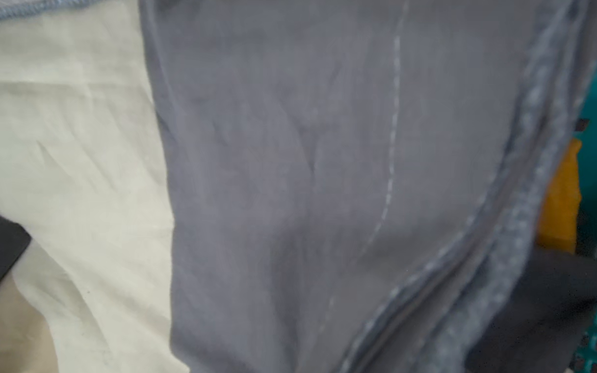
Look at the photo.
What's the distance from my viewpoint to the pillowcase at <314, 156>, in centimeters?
Roughly 8.1 centimeters.
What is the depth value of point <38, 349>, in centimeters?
Roughly 17.9 centimeters.
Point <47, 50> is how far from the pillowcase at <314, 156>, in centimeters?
Roughly 10.4 centimeters.
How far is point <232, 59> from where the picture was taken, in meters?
Roughly 0.089 meters.
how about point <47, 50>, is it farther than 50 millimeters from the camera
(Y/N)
Y.
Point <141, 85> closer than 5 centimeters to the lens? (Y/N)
N.
